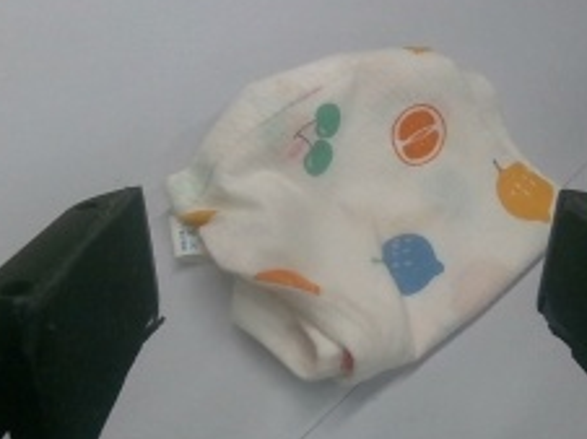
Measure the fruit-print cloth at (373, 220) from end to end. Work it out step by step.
Actual span ~ 13.2 cm
Edges: (279, 73), (447, 335)
Apparent span = sqrt((447 - 279)**2 + (335 - 73)**2) = 311 px
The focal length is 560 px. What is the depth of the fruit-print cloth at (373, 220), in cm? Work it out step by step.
Depth = focal length * actual span / apparent span = 560 * 13.2 / 311 = 23.8 cm
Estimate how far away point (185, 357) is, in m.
0.217
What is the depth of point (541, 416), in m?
0.222
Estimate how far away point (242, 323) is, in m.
0.218
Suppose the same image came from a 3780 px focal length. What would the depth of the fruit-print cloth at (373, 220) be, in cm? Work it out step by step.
Depth = focal length * actual span / apparent span = 3780 * 13.2 / 311 = 160.4 cm
